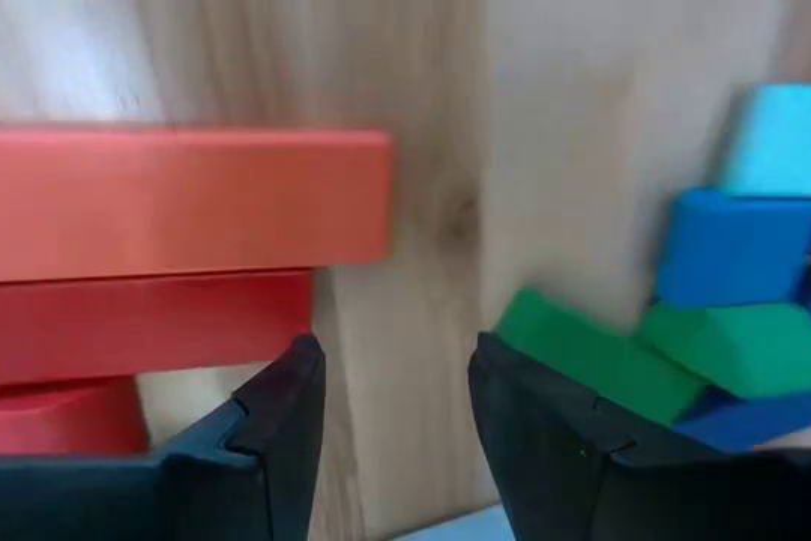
Operator: Suppose each object is pasted where the other one was. Is the red bar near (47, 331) now to the right or left of the blue block near (741, 239)?
Robot: right
Operator: If you swept your eyes up from the bottom edge of the picture, which of the red bar or the blue block near (741, 239) would you come to first?
Robot: the red bar
Operator: Which way do you tap the green bar block near (580, 347), left or right in this view, to open the gap between it and the red bar?
Robot: right
Operator: If the robot collected items in top-down order as shown in the photo, which of the blue block near (741, 239) or the red bar would be collected earlier?
Robot: the blue block
Operator: If a flashlight at the blue block near (741, 239) were aimed straight at the green bar block near (580, 347), which way across the photo would its beam point, left or right?
Robot: left
